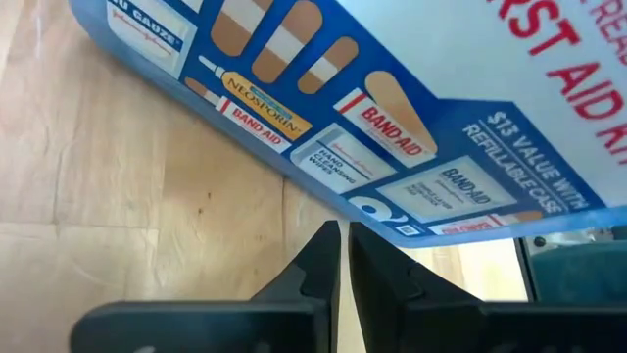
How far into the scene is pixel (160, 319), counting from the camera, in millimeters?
34 mm
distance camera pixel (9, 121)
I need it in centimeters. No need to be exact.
8 cm
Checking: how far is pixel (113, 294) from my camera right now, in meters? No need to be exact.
0.09 m
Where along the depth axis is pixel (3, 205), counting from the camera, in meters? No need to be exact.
0.08 m
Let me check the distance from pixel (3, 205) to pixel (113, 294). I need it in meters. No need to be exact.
0.03 m
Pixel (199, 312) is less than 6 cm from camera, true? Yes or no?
Yes
